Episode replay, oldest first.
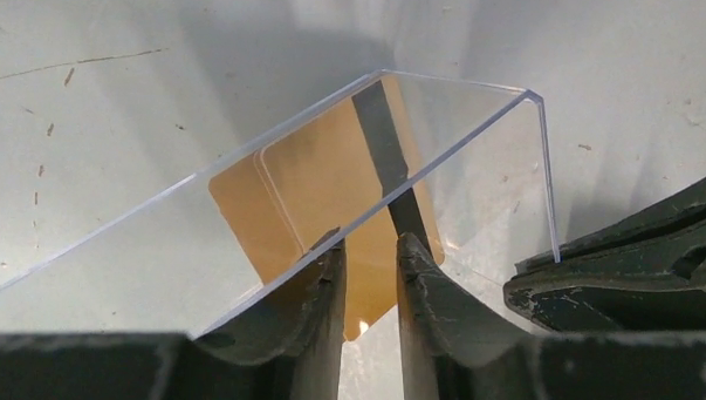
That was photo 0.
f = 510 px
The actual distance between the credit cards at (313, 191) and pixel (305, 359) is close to 4.3 inches.
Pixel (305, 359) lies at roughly 3.4 inches from the camera.
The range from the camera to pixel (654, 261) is 4.7 inches.
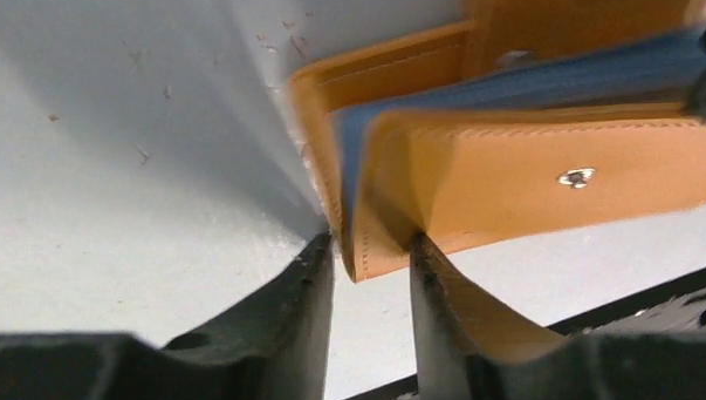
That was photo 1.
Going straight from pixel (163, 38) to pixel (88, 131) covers 1.1 inches.
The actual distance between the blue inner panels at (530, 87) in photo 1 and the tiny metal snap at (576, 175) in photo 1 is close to 1.4 inches.
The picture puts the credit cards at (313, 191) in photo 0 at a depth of 7.5 inches.
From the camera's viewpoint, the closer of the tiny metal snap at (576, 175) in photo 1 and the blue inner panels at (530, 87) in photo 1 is the blue inner panels.
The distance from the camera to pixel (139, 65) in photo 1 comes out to 3.9 inches.
